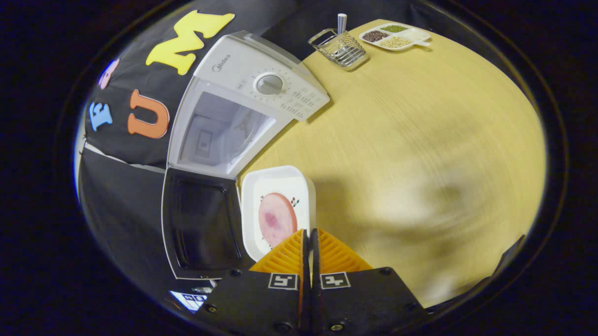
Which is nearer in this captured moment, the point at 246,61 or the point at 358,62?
the point at 246,61

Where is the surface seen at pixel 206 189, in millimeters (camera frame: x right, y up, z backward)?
(-270, -70, -403)

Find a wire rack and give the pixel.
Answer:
[339,49]

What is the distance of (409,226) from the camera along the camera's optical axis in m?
0.159

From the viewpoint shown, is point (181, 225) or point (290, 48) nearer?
point (181, 225)

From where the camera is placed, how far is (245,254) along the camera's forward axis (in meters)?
0.334

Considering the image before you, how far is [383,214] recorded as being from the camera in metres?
0.189

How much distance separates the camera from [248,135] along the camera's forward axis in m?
0.420

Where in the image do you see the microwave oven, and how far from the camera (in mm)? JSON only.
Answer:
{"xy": [244, 105], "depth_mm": 267}

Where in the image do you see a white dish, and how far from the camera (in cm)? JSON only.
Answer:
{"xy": [273, 181], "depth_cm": 22.1}

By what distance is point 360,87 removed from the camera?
25.5 cm

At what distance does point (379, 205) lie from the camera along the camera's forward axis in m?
0.197

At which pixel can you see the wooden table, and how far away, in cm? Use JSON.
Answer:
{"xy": [407, 135], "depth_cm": 18.5}

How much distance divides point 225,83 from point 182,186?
335 millimetres

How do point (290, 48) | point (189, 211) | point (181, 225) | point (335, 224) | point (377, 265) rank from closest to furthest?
point (377, 265) < point (335, 224) < point (181, 225) < point (189, 211) < point (290, 48)

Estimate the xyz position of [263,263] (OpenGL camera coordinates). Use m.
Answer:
(-0.024, -0.071, -0.084)

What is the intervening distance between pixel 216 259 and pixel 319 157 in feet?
1.192

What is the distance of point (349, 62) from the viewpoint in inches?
10.01

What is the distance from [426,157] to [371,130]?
0.330 feet

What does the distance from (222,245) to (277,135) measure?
1.159 feet

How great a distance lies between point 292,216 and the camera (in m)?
0.178
